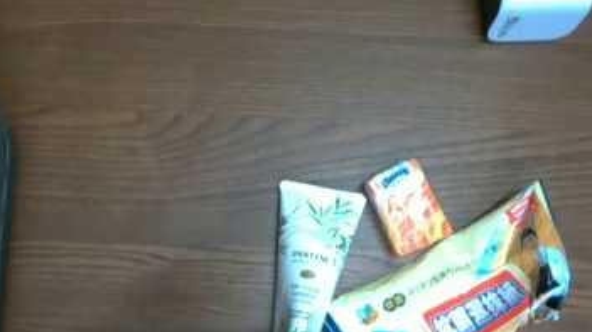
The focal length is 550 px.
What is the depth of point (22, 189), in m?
0.483
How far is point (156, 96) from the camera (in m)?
0.508
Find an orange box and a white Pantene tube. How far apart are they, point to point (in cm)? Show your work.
Orange box: pixel (400, 192), depth ≈ 48.3 cm
White Pantene tube: pixel (317, 209), depth ≈ 48.1 cm
Difference in the image plane ≈ 7.4 cm
Depth difference = 48.3 - 48.1 = 0.2 cm
Total distance = √(difference in the image plane² + depth difference²) = √(7.4² + 0.2²) = 7.4 cm
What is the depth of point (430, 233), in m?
0.484
